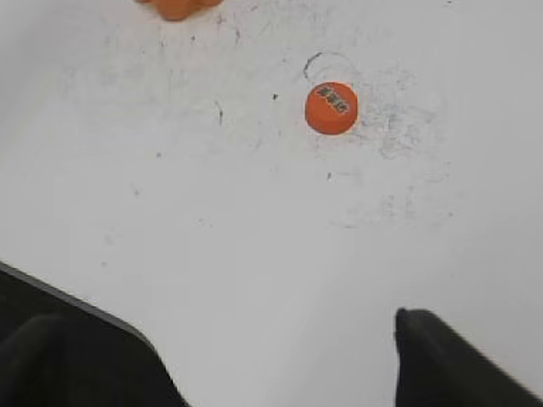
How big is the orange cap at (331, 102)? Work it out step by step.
True span ≈ 3.1 cm
Edge pixels: (331, 82), (331, 134)
Apparent span = 134 - 82 = 52 px
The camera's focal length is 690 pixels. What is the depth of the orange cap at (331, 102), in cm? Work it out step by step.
Depth = focal length × true span / apparent span = 690 × 3.1 / 52 = 41.1 cm
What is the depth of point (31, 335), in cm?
10.9
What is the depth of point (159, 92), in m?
0.416
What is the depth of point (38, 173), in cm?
39.0
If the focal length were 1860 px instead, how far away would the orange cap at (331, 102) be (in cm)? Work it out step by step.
Depth = focal length × true span / apparent span = 1860 × 3.1 / 52 = 110.9 cm
